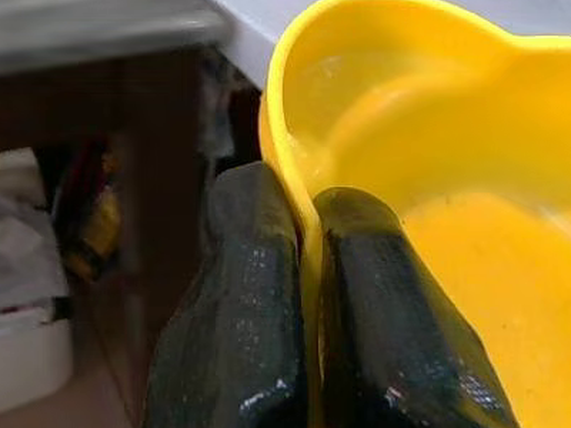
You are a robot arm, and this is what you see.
distance from camera to point (524, 340):
14 centimeters
estimated depth of point (496, 157):
14 centimeters
depth order point (54, 193) vs point (350, 344) - farther:
Point (54, 193)
estimated depth of point (369, 40):
12 centimeters
range to point (471, 42):
12 centimeters
distance from camera to point (486, 24):
12 centimeters
